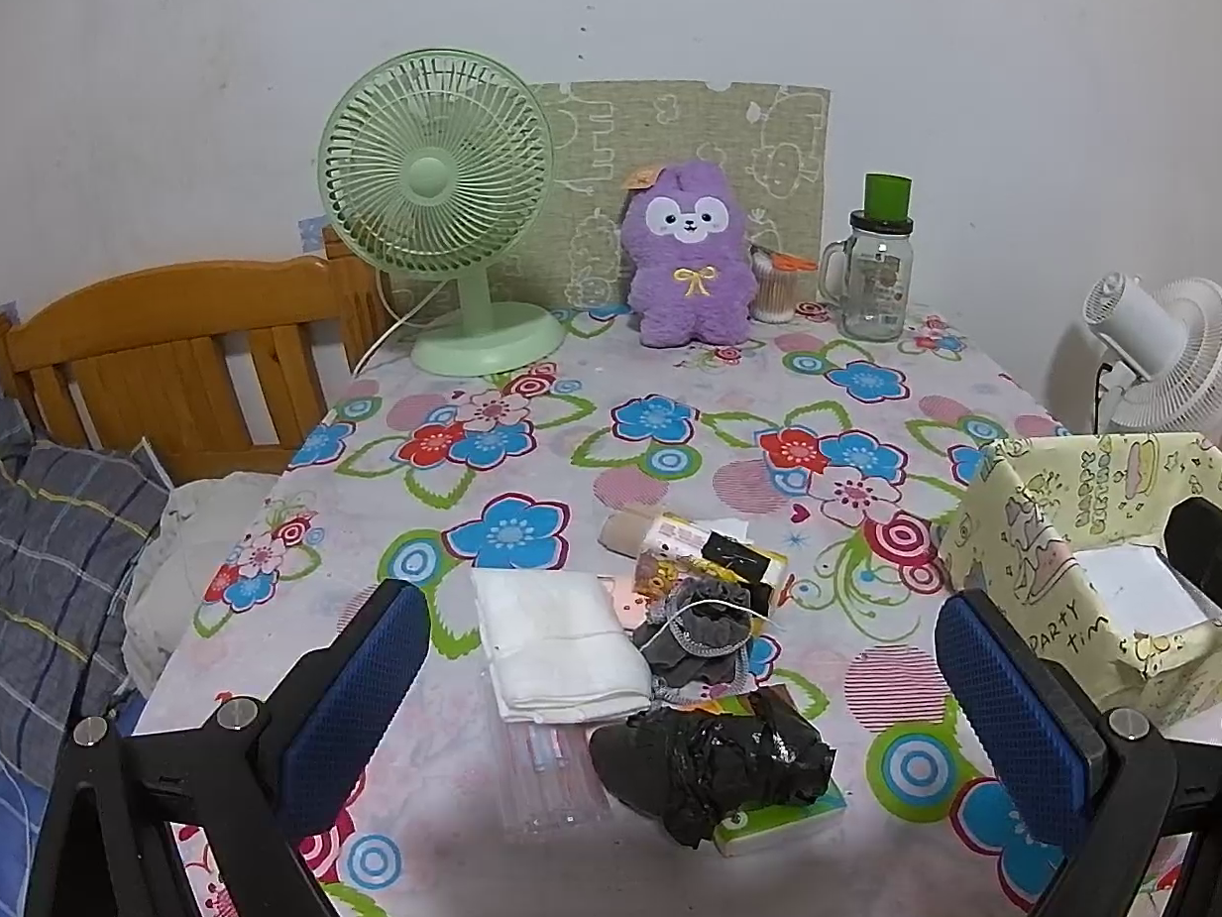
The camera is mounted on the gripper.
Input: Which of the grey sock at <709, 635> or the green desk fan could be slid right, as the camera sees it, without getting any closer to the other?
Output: the grey sock
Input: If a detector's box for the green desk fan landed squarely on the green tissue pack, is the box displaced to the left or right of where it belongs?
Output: right
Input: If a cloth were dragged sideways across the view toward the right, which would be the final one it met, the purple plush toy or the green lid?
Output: the green lid
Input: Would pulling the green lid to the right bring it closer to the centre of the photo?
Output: no
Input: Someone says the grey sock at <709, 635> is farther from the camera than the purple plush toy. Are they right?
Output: no
